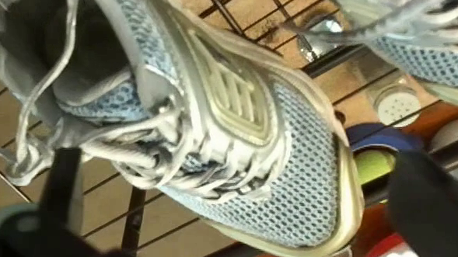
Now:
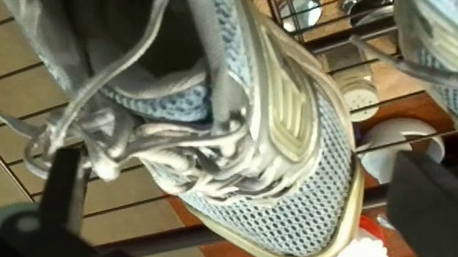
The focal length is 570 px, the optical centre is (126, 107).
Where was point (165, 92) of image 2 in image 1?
[98, 94]
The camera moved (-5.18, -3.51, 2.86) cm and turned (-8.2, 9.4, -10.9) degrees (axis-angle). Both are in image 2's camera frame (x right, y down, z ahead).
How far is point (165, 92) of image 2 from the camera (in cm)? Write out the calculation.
In image 1: (98, 94)
Lens distortion: small
Without the rotation = (98, 94) rotated by (8.2, -9.4, 10.9) degrees = (13, -4)
Parallax in x = 13 - 165 = -152 px
Pixels from centre = 13 - 126 = -113 px
Depth = (focal length * move right - pixels from centre * move ahead) / parallax = (570 * (-5.18) - (-113) * 2.86) / (-152) = (-2952.6 - (-323.18)) / (-152) = -2629.42 / (-152) = 17.3 cm
